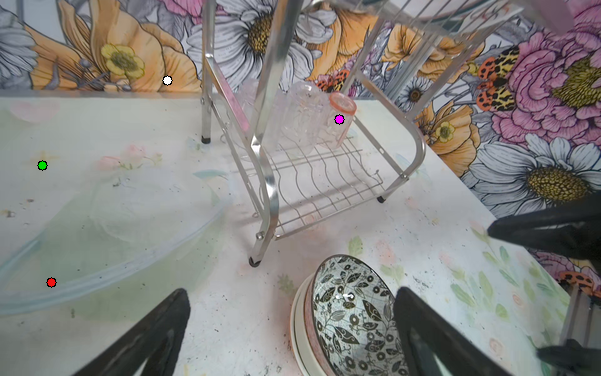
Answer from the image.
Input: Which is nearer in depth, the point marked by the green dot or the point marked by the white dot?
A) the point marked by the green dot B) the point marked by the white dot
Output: A
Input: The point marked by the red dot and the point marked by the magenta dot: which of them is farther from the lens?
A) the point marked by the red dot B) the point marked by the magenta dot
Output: B
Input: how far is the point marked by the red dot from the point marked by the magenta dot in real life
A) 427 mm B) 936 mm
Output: A
